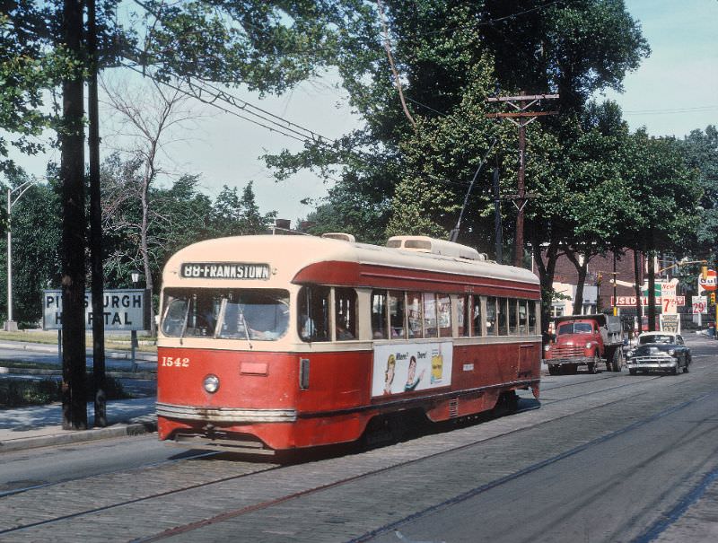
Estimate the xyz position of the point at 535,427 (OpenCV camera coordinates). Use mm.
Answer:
(3228, 2858, 16781)

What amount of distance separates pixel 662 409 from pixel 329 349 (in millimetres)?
11141

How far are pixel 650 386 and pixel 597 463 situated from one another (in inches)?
701

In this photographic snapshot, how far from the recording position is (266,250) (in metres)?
12.1

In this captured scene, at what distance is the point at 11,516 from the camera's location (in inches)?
338

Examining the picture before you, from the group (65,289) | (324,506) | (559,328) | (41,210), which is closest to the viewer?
(324,506)

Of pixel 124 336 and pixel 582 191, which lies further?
pixel 124 336

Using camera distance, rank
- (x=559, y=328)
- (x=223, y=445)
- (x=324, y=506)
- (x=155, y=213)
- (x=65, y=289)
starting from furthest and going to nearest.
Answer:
(x=155, y=213) > (x=559, y=328) > (x=65, y=289) > (x=223, y=445) > (x=324, y=506)

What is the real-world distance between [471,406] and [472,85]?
2296 cm

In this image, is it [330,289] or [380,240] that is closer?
[330,289]

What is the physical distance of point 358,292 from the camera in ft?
42.4

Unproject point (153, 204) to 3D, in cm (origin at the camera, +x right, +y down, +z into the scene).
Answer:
(-1382, -452, 6153)

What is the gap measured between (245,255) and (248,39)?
28.5ft

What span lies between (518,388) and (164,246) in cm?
3743

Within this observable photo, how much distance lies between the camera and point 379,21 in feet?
125

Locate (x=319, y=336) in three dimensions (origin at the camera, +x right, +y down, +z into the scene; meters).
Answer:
(-0.52, 0.85, 12.02)

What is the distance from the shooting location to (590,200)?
3916cm

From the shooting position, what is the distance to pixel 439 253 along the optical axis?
55.4 feet

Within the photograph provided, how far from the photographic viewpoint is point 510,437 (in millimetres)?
15289

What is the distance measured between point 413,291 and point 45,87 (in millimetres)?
6393

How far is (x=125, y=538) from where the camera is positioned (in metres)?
7.64

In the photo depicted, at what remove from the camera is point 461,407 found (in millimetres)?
16344

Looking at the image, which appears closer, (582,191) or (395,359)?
(395,359)
